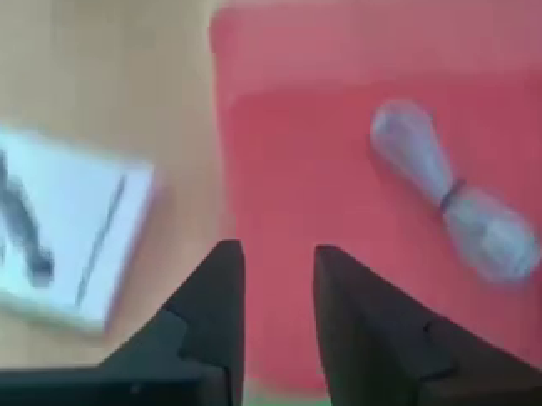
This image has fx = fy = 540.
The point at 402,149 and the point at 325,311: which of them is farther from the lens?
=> the point at 402,149
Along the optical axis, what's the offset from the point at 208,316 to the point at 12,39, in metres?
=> approx. 0.253 metres
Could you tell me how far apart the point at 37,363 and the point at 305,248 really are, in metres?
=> approx. 0.146 metres
